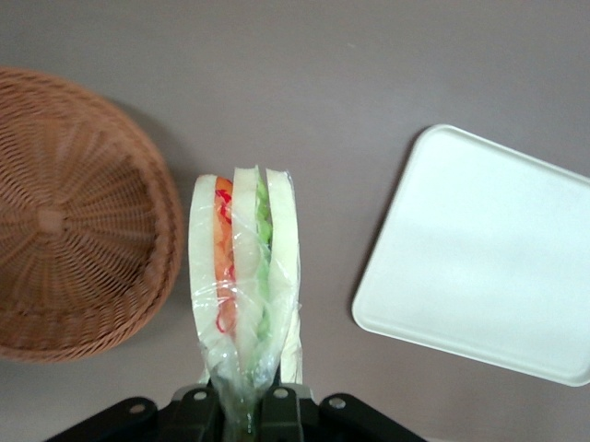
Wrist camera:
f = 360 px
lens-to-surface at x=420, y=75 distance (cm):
39.8
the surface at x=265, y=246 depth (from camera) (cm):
13.8
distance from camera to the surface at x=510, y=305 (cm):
47.5
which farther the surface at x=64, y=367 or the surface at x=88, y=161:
surface at x=64, y=367
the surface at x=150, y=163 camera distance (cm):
33.9
